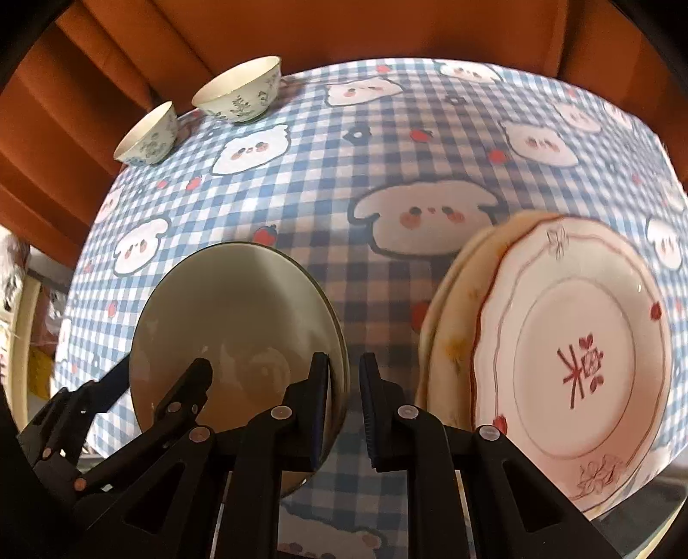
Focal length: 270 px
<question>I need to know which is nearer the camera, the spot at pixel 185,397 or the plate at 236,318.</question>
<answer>The spot at pixel 185,397</answer>
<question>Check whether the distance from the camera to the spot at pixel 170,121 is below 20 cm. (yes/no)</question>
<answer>No</answer>
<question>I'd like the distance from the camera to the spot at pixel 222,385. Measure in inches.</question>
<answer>5.6 in</answer>
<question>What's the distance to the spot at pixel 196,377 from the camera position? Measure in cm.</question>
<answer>12.0 cm</answer>
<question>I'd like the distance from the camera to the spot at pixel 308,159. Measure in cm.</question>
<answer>23.8 cm</answer>
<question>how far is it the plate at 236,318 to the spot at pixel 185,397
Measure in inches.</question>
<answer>2.1 in</answer>
